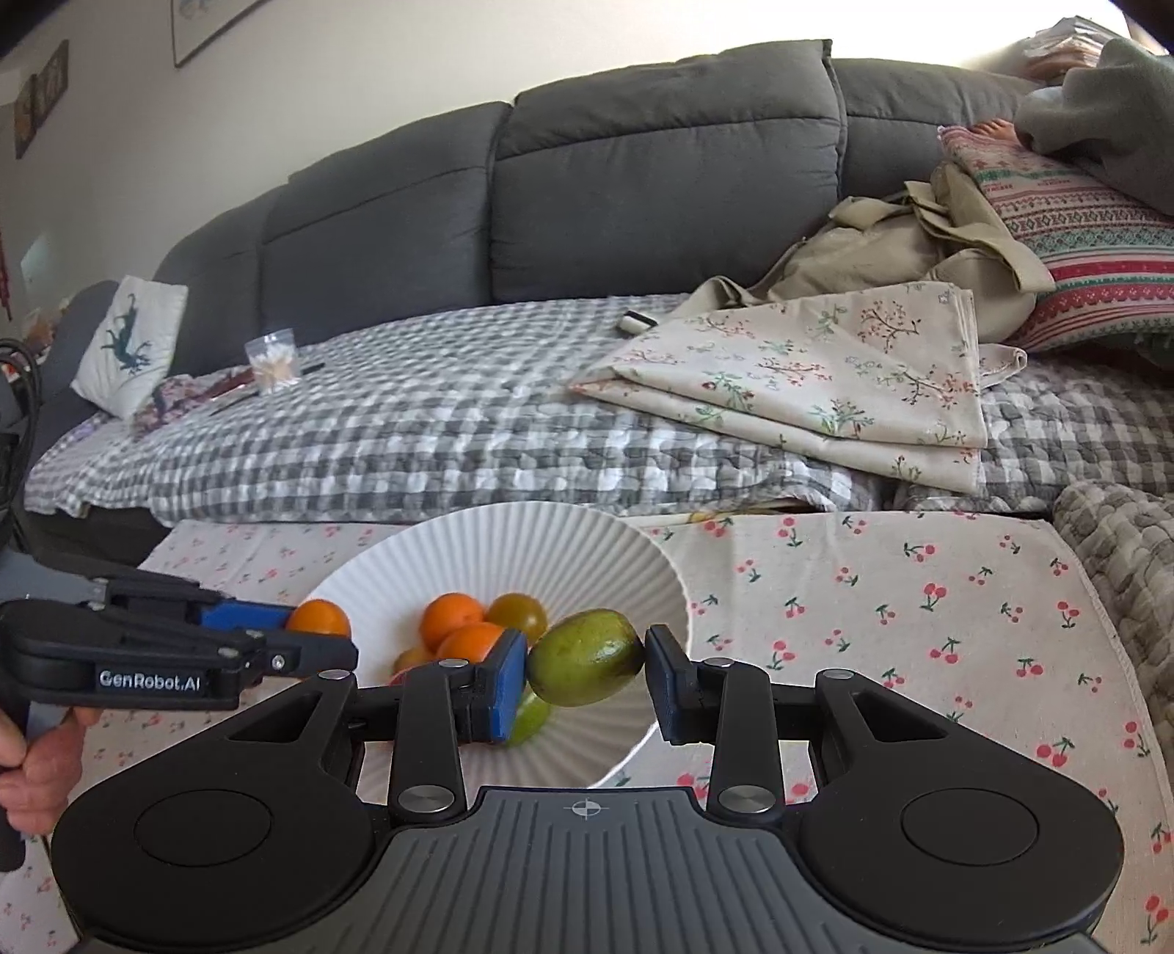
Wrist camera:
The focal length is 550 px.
[request] width check, the green fruit at pixel (593, 650) vs 5 centimetres: is it wider
(yes/no)
[reply] No.
[request] I want to know how far the green fruit at pixel (593, 650) is from the camera.
[reply] 13.1 centimetres.
[request] Which sits in front relative to the camera, the cherry-print cloth at pixel (980, 617) or the white plate?
[reply] The cherry-print cloth.
